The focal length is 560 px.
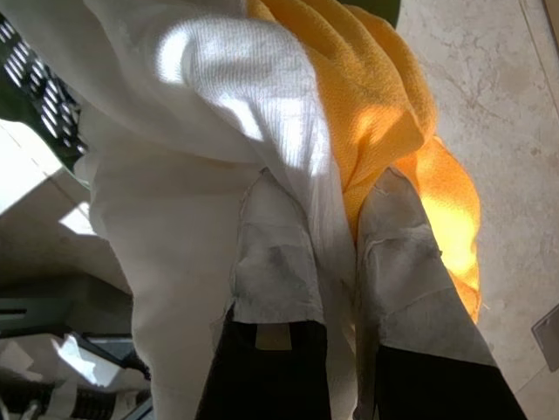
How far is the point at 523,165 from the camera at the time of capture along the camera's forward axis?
0.94m

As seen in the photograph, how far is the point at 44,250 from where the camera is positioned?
0.68m

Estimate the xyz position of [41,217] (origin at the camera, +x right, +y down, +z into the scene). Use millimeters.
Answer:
(-281, 9, 664)

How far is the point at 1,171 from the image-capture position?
0.63 metres

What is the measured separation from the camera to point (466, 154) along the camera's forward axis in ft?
2.90

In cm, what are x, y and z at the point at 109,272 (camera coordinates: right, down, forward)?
(-21.3, 7.9, 70.8)

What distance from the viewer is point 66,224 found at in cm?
67.7

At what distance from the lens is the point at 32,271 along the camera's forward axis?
2.232 feet

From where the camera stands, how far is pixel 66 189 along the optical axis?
66.2 cm

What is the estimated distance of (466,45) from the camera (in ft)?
2.65

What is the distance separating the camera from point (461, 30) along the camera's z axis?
79.7cm

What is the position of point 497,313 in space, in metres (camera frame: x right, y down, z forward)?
(0.410, 0.195, 1.054)
